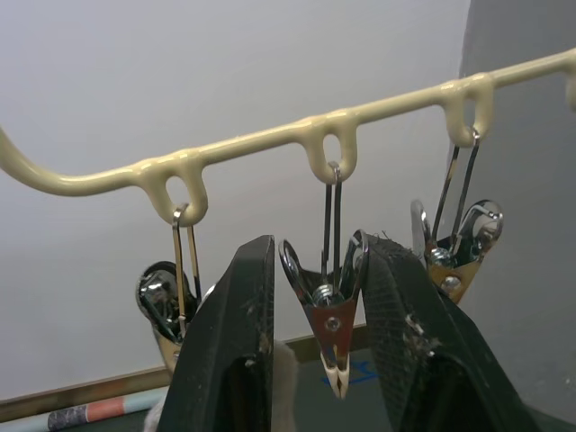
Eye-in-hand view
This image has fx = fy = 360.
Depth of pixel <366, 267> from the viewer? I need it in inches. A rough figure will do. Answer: 4
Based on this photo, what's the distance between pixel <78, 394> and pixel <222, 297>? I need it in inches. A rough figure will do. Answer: 47
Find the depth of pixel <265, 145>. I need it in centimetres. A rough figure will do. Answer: 11
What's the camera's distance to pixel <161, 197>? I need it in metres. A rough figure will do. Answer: 0.11
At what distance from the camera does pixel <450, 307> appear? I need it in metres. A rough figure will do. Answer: 0.07
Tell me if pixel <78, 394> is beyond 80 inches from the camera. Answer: No
